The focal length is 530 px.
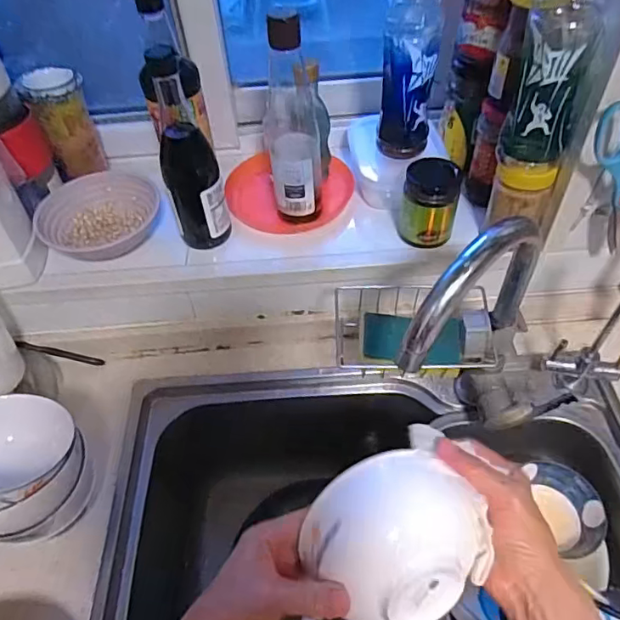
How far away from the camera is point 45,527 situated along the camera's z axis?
50.2 centimetres

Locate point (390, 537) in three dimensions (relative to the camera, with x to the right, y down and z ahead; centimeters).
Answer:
(5.3, 15.0, 34.7)

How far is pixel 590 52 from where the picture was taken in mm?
510

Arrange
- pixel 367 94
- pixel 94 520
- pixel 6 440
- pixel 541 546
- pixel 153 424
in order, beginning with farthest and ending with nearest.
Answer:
pixel 367 94
pixel 153 424
pixel 94 520
pixel 6 440
pixel 541 546

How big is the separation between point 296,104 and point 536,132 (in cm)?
28.2

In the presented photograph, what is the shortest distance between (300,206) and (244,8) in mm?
320

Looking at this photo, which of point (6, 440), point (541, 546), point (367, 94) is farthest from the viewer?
point (367, 94)

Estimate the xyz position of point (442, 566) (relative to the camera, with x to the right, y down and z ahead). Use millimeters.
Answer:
(87, 169, 346)

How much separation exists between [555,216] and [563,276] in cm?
10.5

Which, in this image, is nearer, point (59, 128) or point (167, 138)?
point (167, 138)

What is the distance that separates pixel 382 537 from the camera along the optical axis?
1.140 ft

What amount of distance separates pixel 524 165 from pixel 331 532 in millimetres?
454

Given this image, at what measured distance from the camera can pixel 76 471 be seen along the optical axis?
51.7 cm

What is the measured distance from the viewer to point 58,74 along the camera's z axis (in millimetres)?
675

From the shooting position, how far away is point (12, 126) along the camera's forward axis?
2.020 feet

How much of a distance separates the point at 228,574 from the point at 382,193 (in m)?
0.550

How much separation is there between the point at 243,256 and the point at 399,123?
26.7 centimetres

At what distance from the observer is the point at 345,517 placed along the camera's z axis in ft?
1.146

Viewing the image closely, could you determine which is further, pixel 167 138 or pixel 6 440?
pixel 167 138

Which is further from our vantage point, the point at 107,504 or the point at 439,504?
the point at 107,504

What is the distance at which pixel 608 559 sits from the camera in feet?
1.955

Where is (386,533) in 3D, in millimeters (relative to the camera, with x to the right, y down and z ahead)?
(50, 148, 348)

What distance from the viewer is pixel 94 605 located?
21.09 inches
